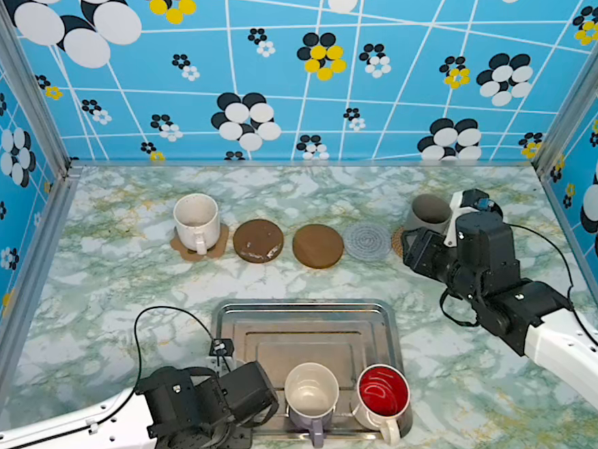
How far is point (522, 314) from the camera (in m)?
0.570
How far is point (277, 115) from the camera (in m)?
1.174
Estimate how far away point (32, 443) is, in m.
0.466
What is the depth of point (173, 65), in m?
1.067
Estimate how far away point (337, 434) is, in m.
0.844
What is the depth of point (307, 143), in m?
1.232
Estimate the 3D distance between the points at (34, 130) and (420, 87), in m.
0.875
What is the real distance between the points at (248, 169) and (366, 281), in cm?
40.5
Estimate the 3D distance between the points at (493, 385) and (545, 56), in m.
0.672
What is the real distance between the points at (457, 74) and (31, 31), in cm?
87.5
